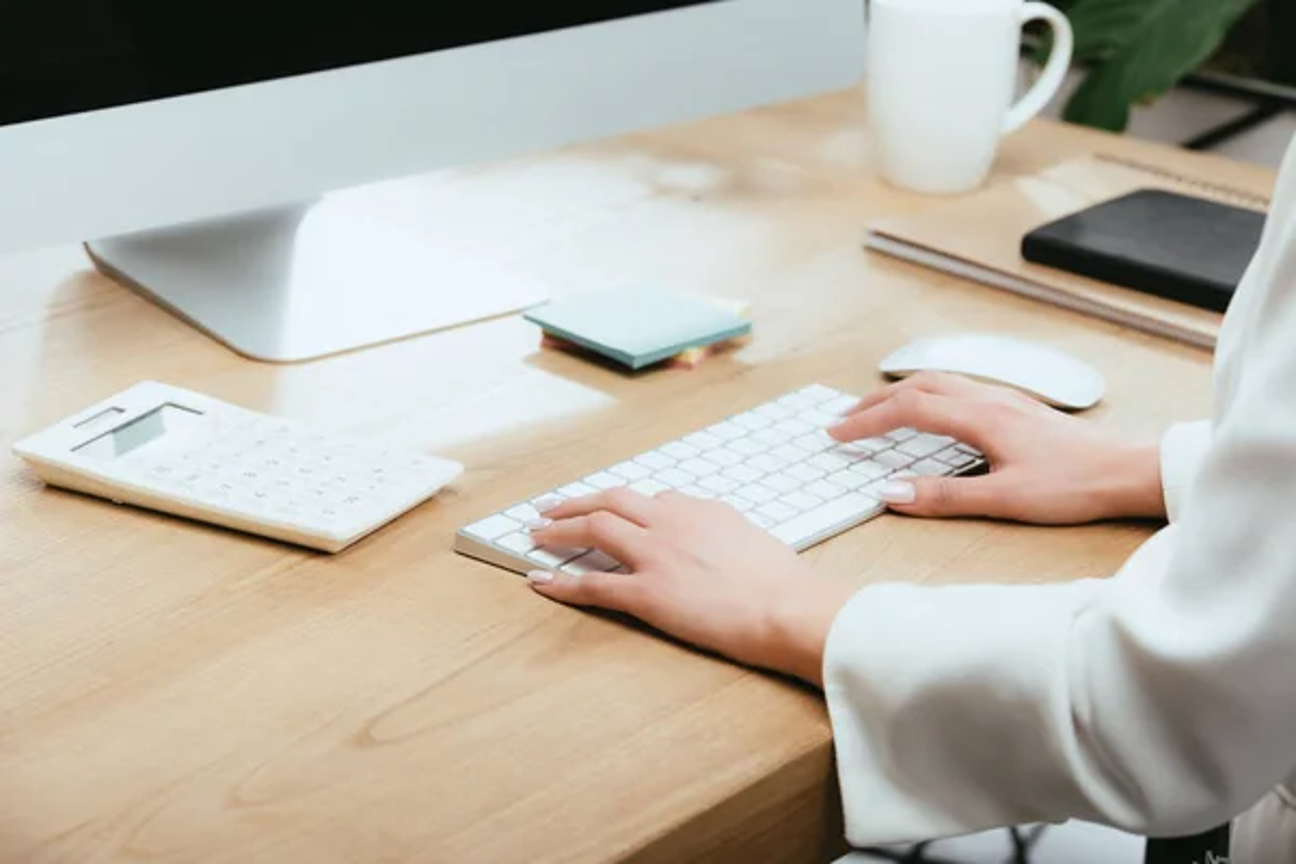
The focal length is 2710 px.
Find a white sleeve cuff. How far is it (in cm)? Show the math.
Location: (949, 707)
Edge pixels: (869, 845), (1016, 586)
Size in pixels = sqrt((1016 - 869)**2 + (845 - 586)**2) = 298 px
Physical size ~ 12.0 cm
Distance = focal length * physical size / size in pixels = 2710 * 12.0 / 298 = 109.1 cm
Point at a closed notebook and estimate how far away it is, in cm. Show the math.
Location: (1055, 199)
Edge pixels: (865, 243), (1266, 204)
Size in pixels = sqrt((1266 - 865)**2 + (243 - 204)**2) = 403 px
Physical size ~ 23.3 cm
Distance = focal length * physical size / size in pixels = 2710 * 23.3 / 403 = 156.7 cm
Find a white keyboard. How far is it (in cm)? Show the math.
Location: (741, 476)
Edge pixels: (456, 536), (975, 450)
Size in pixels = sqrt((975 - 456)**2 + (536 - 450)**2) = 526 px
Physical size ~ 24.2 cm
Distance = focal length * physical size / size in pixels = 2710 * 24.2 / 526 = 124.7 cm
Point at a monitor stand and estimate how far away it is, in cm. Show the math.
Location: (316, 279)
Edge pixels: (91, 258), (545, 292)
Size in pixels = sqrt((545 - 91)**2 + (292 - 258)**2) = 455 px
Physical size ~ 24.4 cm
Distance = focal length * physical size / size in pixels = 2710 * 24.4 / 455 = 145.3 cm
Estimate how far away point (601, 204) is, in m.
1.615
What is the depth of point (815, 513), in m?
1.217
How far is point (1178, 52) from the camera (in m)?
2.088
